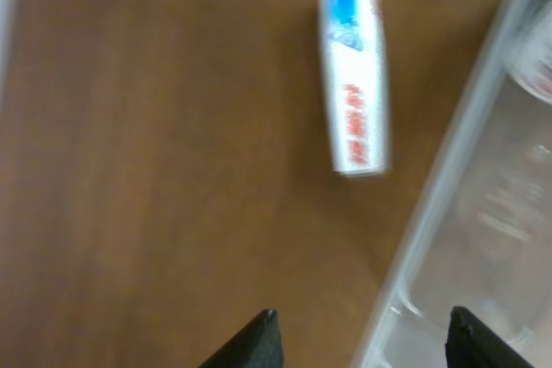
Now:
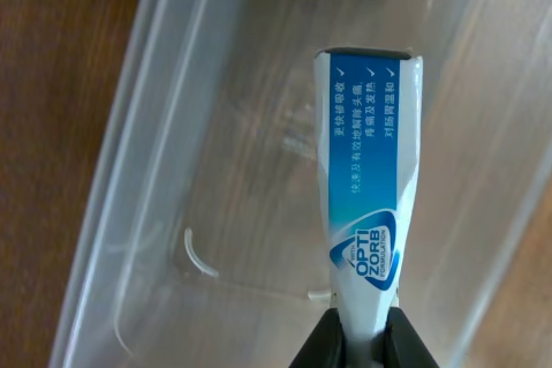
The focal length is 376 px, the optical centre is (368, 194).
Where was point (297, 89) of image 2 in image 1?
[502, 180]
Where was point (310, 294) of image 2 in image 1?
hidden
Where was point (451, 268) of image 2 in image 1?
out of view
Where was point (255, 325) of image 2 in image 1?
hidden
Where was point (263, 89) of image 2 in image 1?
[476, 181]
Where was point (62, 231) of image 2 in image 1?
[335, 277]
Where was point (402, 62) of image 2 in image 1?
moved
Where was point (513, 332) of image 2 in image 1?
out of view
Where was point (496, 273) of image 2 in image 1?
out of view
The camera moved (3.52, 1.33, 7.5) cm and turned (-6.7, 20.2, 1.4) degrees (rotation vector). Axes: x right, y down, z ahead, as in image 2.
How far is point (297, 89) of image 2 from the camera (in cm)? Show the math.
Match in image 1: (502, 180)
Lens distortion: small
Without the rotation = (502, 180) rotated by (6.7, -20.2, -1.4) degrees = (364, 136)
Disparity in x = 364 - 297 = 67 px
Pixels from centre = 364 - 368 = -4 px
Depth = (focal length · move right - pixels from centre · move ahead) / disparity = (376 · 3.52 - (-4) · 7.5) / 67 = (1323.52 - (-30)) / 67 = 1353.52 / 67 = 20.2 cm
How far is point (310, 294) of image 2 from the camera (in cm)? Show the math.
Match in image 1: hidden, so can't triangulate
Depth by eye ≈ 23.3 cm
